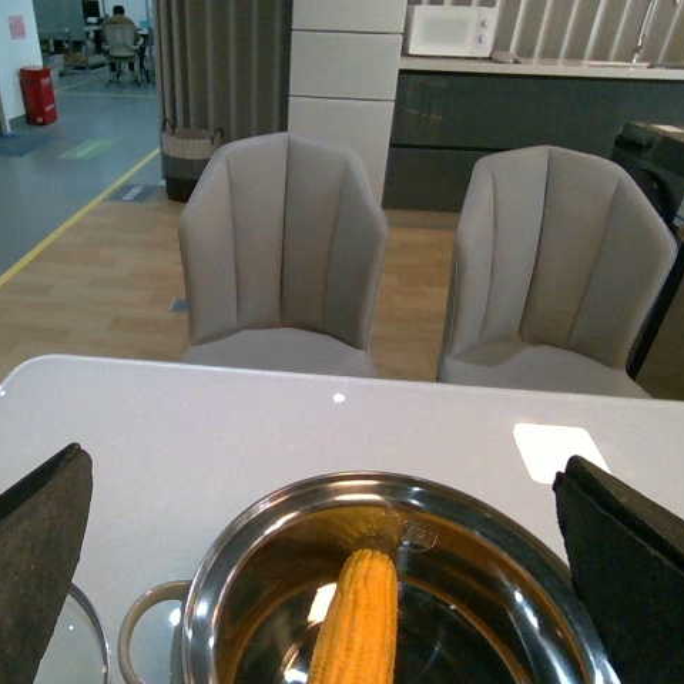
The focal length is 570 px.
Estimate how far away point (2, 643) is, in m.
0.07
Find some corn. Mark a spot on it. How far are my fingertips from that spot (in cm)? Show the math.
Where the fingertips would meet: at (319, 470), depth: about 10.2 cm
Corn: at (356, 620), depth: about 33.2 cm
Forward = object depth - fingertip depth = 33.2 - 10.2 = 23.0 cm
Right of the fingertips: about 4.2 cm
Down from the fingertips: about 13.7 cm
Straight-line distance = sqrt(forward^2 + right^2 + down^2) = sqrt(23.0^2 + 4.2^2 + 13.7^2) = 27.1 cm
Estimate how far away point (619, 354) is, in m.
1.33
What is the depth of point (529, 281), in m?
1.36
